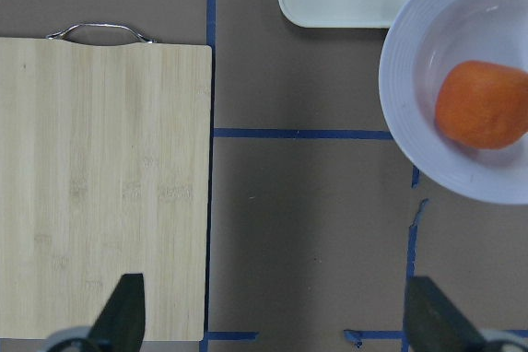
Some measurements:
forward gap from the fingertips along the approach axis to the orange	198 mm.
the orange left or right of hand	Right.
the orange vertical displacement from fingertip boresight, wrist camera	64 mm up.
